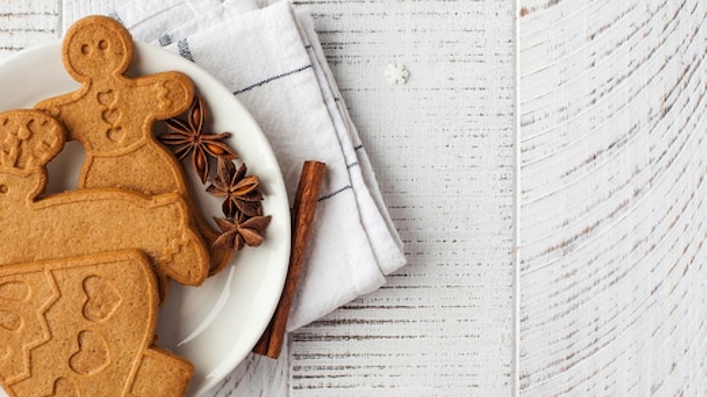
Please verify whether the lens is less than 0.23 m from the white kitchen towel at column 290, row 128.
no
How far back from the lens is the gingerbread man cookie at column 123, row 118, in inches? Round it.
20 in
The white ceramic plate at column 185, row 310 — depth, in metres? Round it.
0.53 m
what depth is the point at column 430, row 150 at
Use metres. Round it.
0.55 m
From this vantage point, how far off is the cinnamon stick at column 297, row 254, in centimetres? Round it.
53 cm
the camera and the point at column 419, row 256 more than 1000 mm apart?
no
